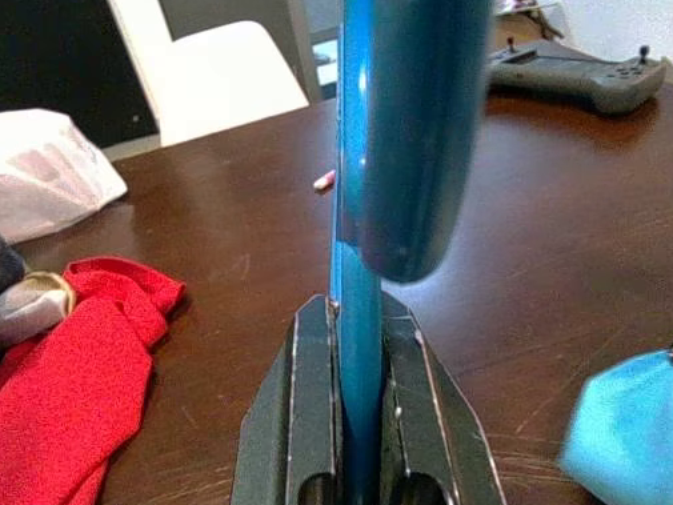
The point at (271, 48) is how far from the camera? 118.7 centimeters.
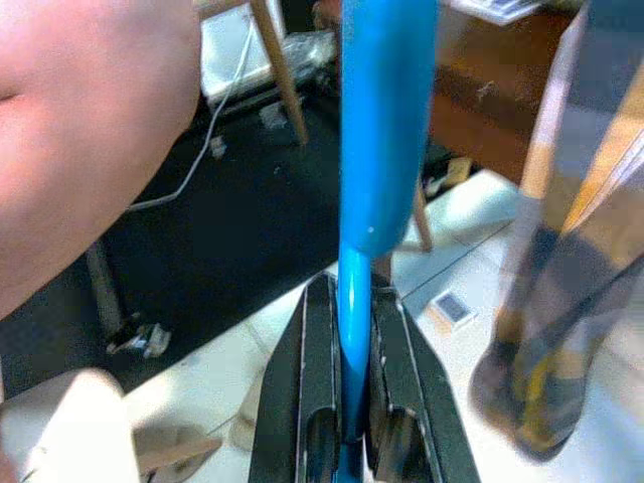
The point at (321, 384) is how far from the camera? 7.0 centimeters.
